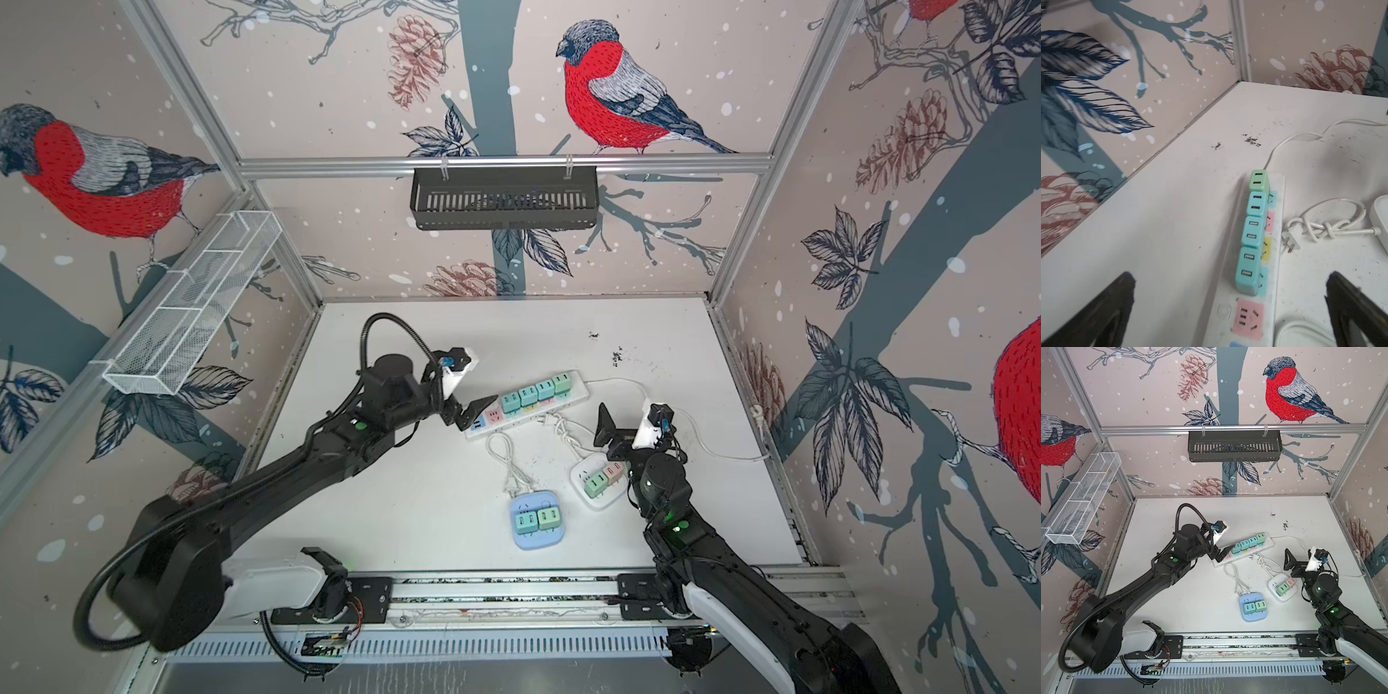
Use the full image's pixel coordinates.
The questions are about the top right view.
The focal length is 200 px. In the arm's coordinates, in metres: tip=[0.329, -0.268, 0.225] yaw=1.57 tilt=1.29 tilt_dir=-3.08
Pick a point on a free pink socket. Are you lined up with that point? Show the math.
Free pink socket: at (1248, 318)
Going straight down, the gripper lands at: (1264, 346)
Error right in the picture: about -0.014 m
Error up in the picture: about 0.022 m
Picture right, in the arm's axes = (cos(yaw), sin(yaw)) = (cos(1.57), sin(1.57)) = (0.001, 1.000)
Picture up, in the arm's axes = (-sin(yaw), cos(yaw)) = (-1.000, 0.001)
Move = error right * picture right + error up * picture up = -0.014 * (0.001, 1.000) + 0.022 * (-1.000, 0.001) = (-0.022, -0.014) m
New position = tip + move = (0.329, -0.268) + (-0.022, -0.014) = (0.307, -0.282) m
Distance to move = sqrt((-0.022)^2 + (-0.014)^2) = 0.026 m
Lined up (within 0.02 m)? 0.026 >= 0.02, so no
